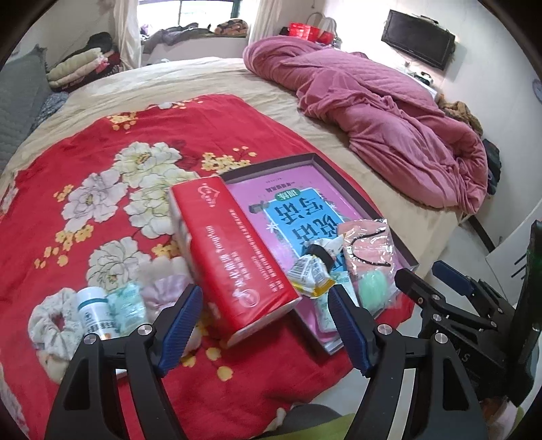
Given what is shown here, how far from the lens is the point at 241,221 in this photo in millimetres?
216

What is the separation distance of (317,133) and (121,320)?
626 mm

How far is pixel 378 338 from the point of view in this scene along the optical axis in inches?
2.69

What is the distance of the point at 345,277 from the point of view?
0.847ft

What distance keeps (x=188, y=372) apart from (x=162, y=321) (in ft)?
0.503

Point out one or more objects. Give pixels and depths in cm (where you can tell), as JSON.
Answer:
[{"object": "red floral blanket", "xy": [102, 162], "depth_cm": 34.2}, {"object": "pill bottle", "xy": [93, 311]}, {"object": "white scrunchie", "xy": [53, 325]}, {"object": "red tissue pack", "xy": [234, 254], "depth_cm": 19.0}]

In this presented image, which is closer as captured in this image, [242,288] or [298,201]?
[242,288]

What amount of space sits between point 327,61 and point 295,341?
0.994 metres

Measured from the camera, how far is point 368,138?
458 mm

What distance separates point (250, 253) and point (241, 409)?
0.548ft

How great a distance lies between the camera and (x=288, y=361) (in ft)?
0.667

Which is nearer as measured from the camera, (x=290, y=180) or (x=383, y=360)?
(x=383, y=360)

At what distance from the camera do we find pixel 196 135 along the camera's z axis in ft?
1.449

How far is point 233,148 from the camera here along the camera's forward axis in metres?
0.428

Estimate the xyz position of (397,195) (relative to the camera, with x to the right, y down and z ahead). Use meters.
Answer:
(0.325, -0.090, 0.444)

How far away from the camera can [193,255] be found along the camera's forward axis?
0.187 metres

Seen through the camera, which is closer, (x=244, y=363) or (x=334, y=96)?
(x=244, y=363)

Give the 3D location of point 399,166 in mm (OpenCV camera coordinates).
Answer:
(324, -161, 421)
